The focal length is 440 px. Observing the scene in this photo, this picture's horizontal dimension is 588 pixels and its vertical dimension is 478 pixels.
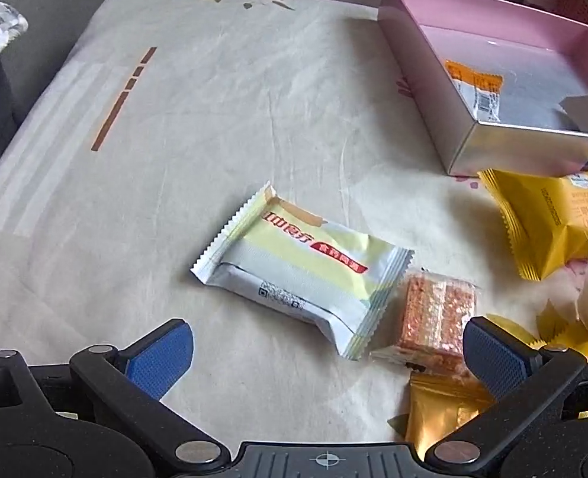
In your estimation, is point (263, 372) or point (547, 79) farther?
point (547, 79)

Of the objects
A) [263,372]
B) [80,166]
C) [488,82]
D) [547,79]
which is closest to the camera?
[263,372]

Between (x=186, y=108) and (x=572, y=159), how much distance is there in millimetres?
260

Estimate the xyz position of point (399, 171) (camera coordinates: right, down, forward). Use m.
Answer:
(0.063, -0.041, 0.260)

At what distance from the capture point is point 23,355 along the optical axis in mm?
173

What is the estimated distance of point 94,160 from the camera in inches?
9.32

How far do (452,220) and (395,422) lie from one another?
12.2cm

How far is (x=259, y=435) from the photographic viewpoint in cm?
17.0

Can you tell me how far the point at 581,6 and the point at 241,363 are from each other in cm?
105.9

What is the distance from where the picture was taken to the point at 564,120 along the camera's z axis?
12.44 inches

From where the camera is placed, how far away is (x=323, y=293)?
192 mm

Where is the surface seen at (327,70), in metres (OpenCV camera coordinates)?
(0.023, -0.123, 0.306)

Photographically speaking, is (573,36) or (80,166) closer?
(80,166)

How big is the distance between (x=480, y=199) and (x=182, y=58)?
0.23 m

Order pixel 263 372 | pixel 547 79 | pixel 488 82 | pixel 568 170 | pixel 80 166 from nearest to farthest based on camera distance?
pixel 263 372, pixel 80 166, pixel 568 170, pixel 488 82, pixel 547 79

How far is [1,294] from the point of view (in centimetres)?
18.6

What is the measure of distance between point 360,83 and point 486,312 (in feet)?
0.60

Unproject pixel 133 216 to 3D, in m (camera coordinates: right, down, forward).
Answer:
(-0.084, -0.011, 0.221)

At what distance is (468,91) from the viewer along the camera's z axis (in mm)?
289

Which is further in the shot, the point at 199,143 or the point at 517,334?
the point at 199,143

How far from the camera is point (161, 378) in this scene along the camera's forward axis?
0.388ft

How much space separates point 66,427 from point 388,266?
0.17 m

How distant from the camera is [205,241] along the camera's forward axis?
0.22 metres
